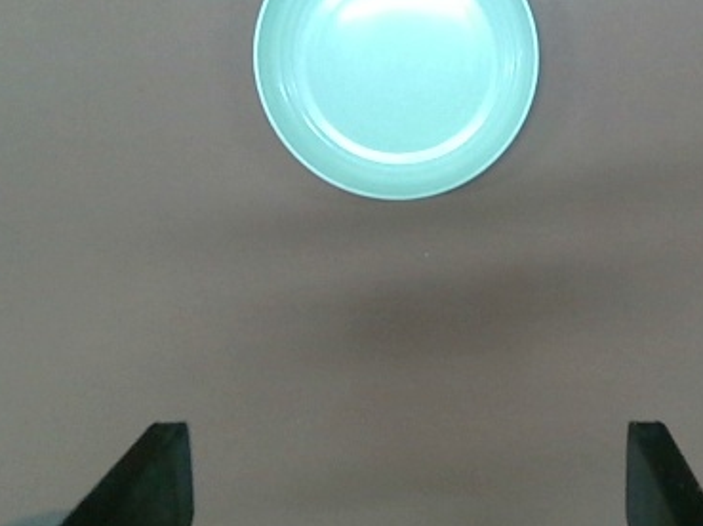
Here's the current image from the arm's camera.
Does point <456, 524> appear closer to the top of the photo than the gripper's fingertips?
No.
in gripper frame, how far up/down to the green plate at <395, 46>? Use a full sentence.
The up/down move of the end effector in its own frame that lines it up with the green plate at <395, 46> is 0.110 m up.
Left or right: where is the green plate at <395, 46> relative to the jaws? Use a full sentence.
Horizontally, the green plate at <395, 46> is offset from the gripper to the left.
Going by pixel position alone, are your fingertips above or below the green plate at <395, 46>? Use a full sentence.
In the frame, the fingertips are below the green plate at <395, 46>.
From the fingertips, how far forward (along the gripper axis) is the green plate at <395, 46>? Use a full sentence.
In the gripper's forward direction, the gap from the tips to the green plate at <395, 46> measures 0.378 m.
